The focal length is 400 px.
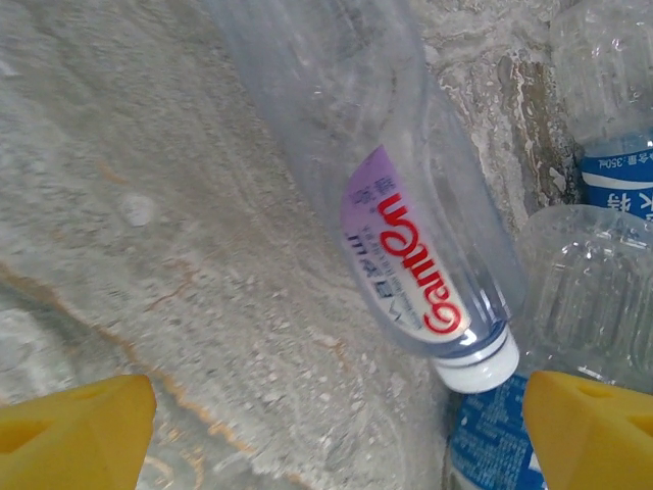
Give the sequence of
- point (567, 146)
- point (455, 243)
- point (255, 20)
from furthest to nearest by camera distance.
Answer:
point (567, 146), point (255, 20), point (455, 243)

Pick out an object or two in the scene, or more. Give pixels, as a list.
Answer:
- clear bottle (408,226)

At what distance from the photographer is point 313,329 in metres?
0.158

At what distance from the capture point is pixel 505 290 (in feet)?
0.440

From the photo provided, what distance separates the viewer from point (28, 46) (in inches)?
4.56

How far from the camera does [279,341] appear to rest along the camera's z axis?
0.497 ft

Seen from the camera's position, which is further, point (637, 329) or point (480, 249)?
point (637, 329)

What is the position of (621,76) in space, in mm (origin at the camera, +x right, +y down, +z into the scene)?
(139, -81, 190)

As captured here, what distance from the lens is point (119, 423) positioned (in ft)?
0.263

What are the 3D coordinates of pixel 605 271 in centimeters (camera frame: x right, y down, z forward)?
(10.9, 1.0, 15.7)

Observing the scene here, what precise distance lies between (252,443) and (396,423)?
0.064m

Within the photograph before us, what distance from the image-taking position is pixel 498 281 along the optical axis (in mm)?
130

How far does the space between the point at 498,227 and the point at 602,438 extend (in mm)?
73

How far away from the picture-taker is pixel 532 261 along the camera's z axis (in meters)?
0.176

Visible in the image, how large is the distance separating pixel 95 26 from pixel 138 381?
0.356 feet

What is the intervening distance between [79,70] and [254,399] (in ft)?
0.406

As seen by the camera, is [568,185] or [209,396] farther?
[568,185]

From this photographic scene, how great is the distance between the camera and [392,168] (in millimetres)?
118
